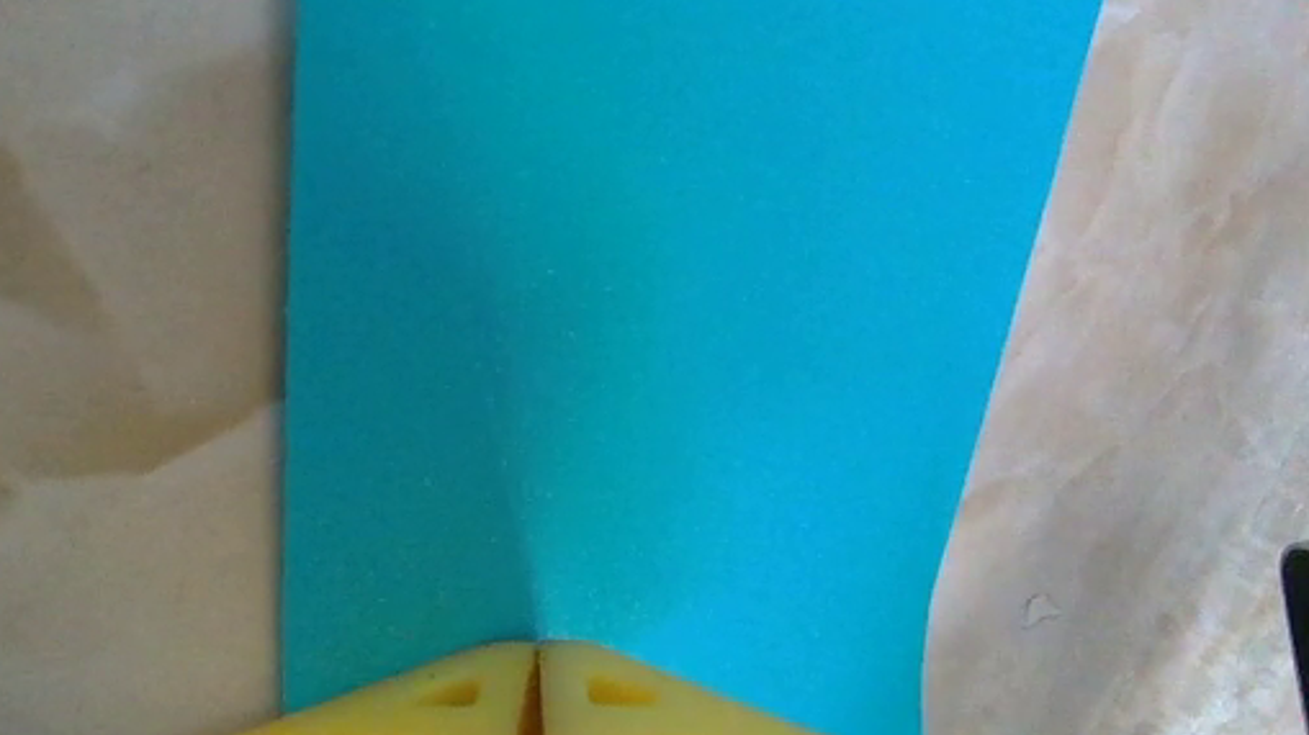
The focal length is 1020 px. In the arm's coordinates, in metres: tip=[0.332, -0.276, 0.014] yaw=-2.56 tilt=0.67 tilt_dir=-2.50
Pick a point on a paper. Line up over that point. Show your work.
Paper: at (718, 158)
Where the gripper would land: (528, 687)
Offset right in the image ≈ 0.018 m
Offset up in the image ≈ 0.048 m
Image right, in the arm's axes = (cos(yaw), sin(yaw)) = (cos(-2.56), sin(-2.56)) = (-0.836, -0.549)
Image up, in the arm's axes = (-sin(yaw), cos(yaw)) = (0.549, -0.836)
Move = offset right × image right + offset up × image up = 0.018 × (-0.836, -0.549) + 0.048 × (0.549, -0.836) = (0.011, -0.050) m
Goal = tip + move = (0.332, -0.276) + (0.011, -0.050) = (0.343, -0.326) m
Distance to move = √(0.011² + (-0.050)²) = 0.051 m
Lined up before moving (within 0.02 m)? 0.051 ≥ 0.02, so no
